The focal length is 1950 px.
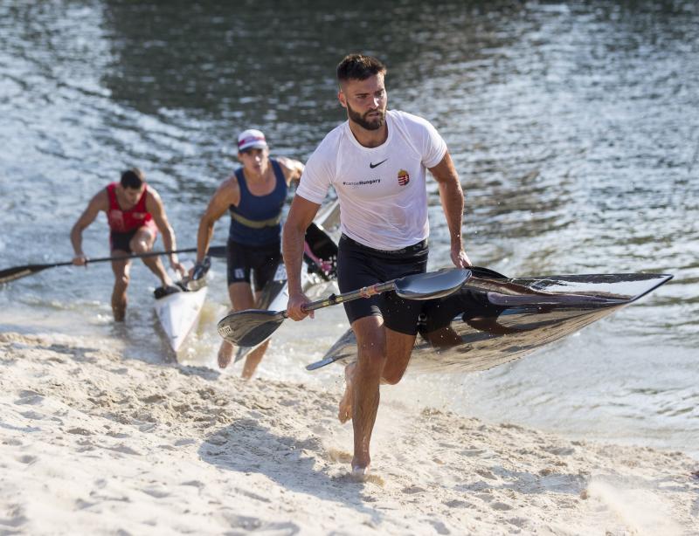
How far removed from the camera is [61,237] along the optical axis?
26266 mm

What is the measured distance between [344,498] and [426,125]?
235cm

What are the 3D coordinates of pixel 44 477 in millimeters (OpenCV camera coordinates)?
(-1500, 1032, 9555)

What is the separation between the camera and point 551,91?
39781mm

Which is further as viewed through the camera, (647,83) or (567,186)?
(647,83)

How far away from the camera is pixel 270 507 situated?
9.36 m

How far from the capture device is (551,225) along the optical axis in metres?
24.7

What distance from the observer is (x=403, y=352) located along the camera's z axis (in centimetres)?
1226

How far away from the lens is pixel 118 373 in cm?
1537

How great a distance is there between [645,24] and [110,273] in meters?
30.2

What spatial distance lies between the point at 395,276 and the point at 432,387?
5.00 meters

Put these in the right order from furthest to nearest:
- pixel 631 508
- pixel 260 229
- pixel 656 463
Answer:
pixel 260 229, pixel 656 463, pixel 631 508

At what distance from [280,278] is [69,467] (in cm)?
735

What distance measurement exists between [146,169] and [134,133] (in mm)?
4520

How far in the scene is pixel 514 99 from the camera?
3878cm

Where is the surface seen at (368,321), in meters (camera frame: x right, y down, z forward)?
(0.11, 0.31, 11.13)

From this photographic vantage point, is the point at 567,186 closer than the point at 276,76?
Yes

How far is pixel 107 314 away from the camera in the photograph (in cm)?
2125

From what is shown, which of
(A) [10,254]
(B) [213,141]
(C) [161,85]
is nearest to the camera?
(A) [10,254]

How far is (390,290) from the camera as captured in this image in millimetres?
11312

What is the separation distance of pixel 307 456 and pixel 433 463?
0.85 m

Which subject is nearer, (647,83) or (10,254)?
(10,254)

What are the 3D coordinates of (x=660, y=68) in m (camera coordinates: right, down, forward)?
(6.73, -4.32, 42.06)
